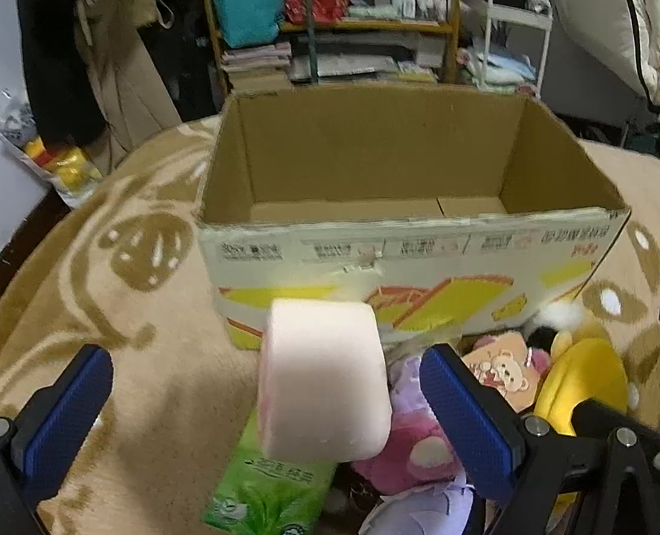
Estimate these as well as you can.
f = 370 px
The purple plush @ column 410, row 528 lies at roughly 13.4 cm from the camera.
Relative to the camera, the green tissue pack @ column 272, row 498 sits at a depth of 15.4 cm.
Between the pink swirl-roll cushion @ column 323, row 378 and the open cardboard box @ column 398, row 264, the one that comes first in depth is the pink swirl-roll cushion.
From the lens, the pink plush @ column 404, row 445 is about 16.2 cm away.
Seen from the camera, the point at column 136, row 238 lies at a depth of 31.9 cm.
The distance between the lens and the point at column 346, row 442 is 13.5 cm.
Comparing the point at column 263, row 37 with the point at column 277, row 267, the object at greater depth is the point at column 263, row 37.
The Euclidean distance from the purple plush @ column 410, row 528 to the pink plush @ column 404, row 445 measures 4.2 cm.
